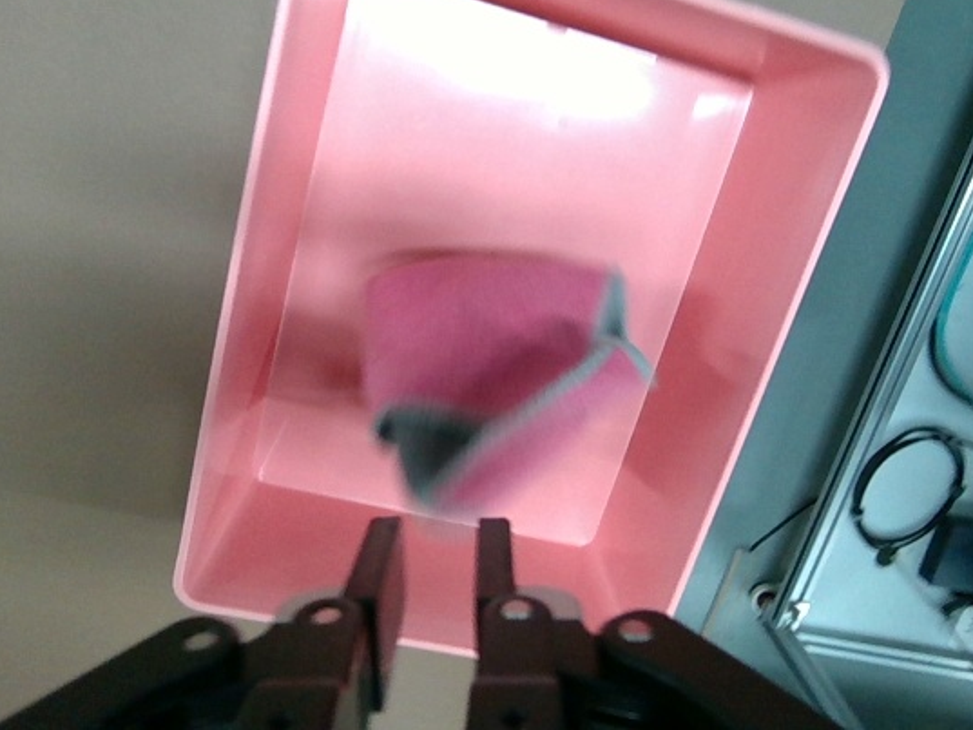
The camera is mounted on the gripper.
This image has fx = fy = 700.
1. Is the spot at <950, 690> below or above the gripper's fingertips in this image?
below
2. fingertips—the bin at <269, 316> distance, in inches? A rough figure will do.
9
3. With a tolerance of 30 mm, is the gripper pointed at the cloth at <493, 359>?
yep
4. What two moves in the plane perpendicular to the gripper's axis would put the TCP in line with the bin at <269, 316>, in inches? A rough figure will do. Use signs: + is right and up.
-4, 1
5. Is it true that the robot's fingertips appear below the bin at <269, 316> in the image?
yep
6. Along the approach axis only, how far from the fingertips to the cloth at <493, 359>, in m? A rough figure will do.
0.18
